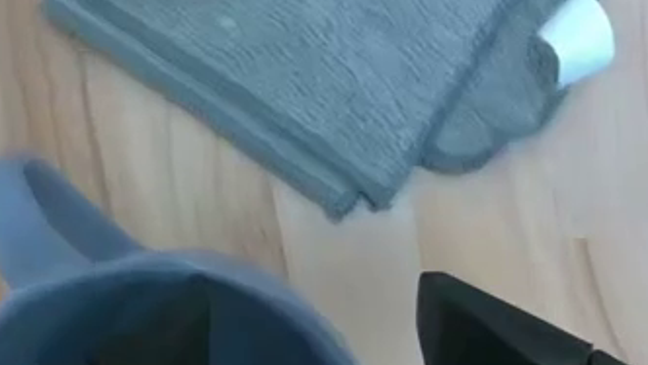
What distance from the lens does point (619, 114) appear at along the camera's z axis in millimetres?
220

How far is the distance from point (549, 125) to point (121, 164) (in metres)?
0.142

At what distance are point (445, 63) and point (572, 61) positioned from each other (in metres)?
0.038

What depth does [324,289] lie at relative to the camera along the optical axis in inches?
8.24

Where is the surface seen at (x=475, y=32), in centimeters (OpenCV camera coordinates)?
(4.7, -4.7, 20.6)

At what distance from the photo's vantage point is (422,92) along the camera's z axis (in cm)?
20.4

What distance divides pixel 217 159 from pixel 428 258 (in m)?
0.077

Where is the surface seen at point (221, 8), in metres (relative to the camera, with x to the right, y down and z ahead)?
(-0.033, -0.055, 0.198)

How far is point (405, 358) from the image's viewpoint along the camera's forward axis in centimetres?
21.1

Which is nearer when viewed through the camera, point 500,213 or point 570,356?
point 570,356

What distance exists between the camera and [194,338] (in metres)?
0.085

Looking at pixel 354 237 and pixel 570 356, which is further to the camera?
pixel 354 237

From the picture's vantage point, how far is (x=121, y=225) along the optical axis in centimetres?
20.4

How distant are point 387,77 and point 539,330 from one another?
0.430 ft

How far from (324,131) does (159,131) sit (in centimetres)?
5.5

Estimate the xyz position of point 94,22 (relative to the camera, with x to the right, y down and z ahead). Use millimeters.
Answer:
(-74, -51, 196)

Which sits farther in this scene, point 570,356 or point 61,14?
point 61,14

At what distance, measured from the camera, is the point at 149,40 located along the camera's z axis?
199mm

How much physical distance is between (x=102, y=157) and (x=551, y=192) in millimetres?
149

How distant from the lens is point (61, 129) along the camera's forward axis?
0.203m

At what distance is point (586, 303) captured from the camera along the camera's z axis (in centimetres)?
21.7
